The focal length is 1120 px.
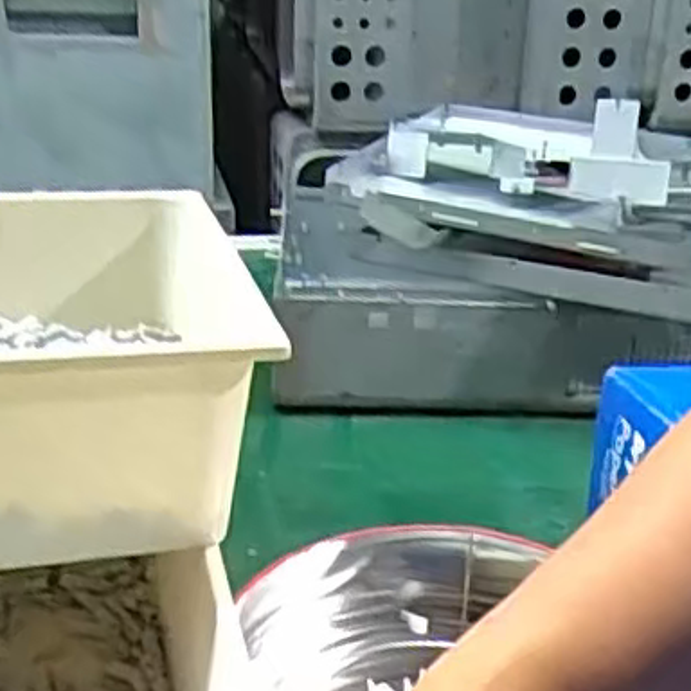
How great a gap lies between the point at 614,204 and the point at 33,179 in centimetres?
67.4

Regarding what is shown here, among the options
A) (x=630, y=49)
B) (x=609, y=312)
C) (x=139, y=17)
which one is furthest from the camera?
(x=630, y=49)

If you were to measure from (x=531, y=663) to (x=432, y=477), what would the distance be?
0.620m

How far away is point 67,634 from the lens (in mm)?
643

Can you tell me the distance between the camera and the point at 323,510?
79.6 centimetres

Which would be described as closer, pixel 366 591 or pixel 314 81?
pixel 366 591

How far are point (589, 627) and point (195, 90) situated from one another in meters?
1.089

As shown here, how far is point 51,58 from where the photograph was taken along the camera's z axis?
120.4 centimetres

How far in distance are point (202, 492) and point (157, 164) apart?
32.28 inches

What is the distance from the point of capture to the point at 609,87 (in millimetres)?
1365

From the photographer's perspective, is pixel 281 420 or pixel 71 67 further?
pixel 71 67

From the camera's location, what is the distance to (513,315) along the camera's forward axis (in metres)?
0.893

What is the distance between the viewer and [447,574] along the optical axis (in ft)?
2.300

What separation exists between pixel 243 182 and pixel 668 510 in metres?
1.287

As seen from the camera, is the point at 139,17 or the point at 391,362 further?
the point at 139,17

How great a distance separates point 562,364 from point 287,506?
27.2 cm

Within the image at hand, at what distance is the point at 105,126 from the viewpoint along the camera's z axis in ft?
4.110

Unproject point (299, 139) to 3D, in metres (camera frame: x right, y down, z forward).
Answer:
(-0.050, -0.229, 1.273)

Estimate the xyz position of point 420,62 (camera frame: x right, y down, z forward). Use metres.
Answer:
(0.086, -0.321, 1.289)

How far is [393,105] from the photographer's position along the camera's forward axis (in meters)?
1.303

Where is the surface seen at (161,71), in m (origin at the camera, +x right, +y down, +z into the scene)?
(-0.195, -0.291, 1.230)

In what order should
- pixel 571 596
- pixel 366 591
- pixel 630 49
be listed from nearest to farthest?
pixel 571 596
pixel 366 591
pixel 630 49

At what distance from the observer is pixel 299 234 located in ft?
3.659
